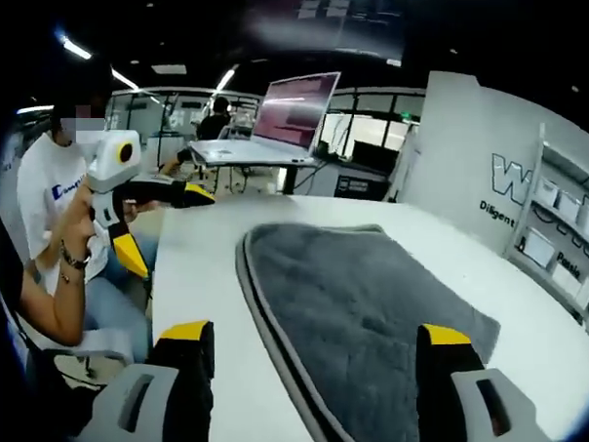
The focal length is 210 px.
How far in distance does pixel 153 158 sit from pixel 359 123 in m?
4.231

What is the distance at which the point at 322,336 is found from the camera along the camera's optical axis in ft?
0.610

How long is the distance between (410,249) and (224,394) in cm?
48.5

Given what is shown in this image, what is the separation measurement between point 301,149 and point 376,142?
3887 mm

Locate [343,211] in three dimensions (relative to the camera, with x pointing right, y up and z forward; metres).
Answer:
(0.149, 0.030, 0.614)

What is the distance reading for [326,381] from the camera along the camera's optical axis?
5.38 inches

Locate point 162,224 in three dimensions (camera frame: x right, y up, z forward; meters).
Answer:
(-0.251, -0.004, 0.333)

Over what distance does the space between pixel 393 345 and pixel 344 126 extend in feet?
16.598

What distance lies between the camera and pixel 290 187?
70.7cm

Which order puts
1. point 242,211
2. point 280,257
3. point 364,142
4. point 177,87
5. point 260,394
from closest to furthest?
1. point 260,394
2. point 280,257
3. point 242,211
4. point 364,142
5. point 177,87

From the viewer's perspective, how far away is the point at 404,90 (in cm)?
298.7

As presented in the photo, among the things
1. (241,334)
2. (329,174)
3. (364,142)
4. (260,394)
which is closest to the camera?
(260,394)

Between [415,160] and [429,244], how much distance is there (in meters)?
2.398

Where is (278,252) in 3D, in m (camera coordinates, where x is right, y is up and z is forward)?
(-0.024, -0.047, 0.307)

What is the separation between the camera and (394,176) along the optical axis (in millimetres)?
2407

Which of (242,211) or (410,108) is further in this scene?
(410,108)

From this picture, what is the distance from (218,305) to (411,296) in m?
0.272

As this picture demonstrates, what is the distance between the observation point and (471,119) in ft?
5.423

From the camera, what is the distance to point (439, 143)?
2.088 meters

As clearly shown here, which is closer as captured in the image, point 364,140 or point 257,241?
point 257,241

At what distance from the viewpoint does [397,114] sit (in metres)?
3.251

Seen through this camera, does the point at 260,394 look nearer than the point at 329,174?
Yes

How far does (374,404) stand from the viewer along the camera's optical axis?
0.113 m
